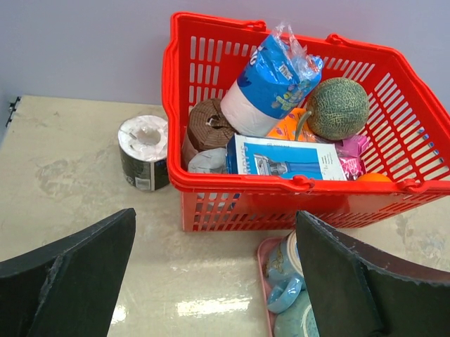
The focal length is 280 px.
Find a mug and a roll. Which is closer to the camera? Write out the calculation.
Mug: at (283, 273), depth ≈ 40.9 cm
Roll: at (143, 133), depth ≈ 45.7 cm
Depths: 40.9 < 45.7
Closer: mug
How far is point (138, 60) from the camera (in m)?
0.539
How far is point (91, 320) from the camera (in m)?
0.099
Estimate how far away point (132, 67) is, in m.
0.550
